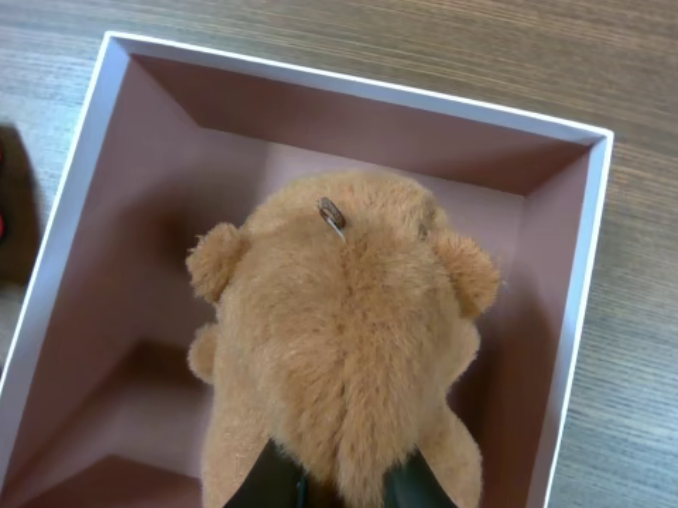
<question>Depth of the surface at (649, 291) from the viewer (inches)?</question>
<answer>about 9.2 inches</answer>
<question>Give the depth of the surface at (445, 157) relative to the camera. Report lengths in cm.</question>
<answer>about 21.8 centimetres</answer>
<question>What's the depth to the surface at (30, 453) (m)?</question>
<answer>about 0.180 metres</answer>
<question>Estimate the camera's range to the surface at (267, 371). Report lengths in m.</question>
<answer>about 0.072 metres</answer>
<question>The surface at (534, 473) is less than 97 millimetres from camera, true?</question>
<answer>no</answer>
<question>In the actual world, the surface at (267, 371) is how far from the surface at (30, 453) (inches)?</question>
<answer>about 6.4 inches</answer>
